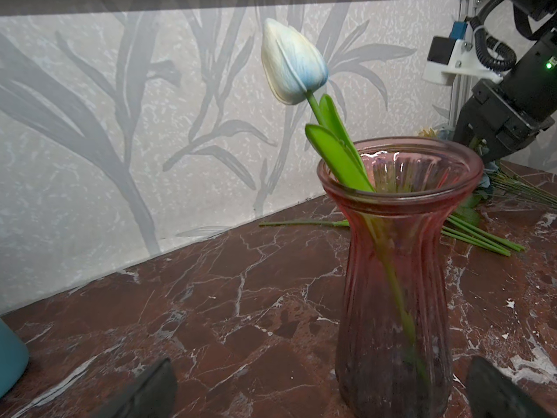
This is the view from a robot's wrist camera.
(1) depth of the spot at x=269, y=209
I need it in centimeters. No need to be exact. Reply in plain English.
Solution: In this image, the depth of the spot at x=269, y=209 is roughly 66 centimeters.
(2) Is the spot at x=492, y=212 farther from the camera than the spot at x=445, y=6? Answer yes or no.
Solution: No.
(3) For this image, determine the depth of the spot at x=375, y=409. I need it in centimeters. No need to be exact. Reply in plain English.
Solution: From the viewpoint of this photo, the spot at x=375, y=409 is 23 centimeters away.
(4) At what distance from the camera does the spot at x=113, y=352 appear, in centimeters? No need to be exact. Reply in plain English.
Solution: From where the picture was taken, the spot at x=113, y=352 is about 39 centimeters away.
